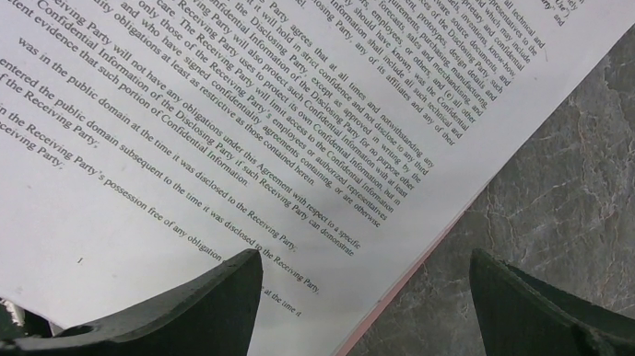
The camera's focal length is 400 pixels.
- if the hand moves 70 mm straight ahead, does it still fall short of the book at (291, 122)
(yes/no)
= No.
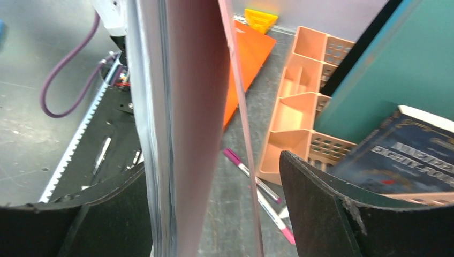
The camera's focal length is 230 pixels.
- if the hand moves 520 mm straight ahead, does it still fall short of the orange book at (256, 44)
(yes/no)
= No.
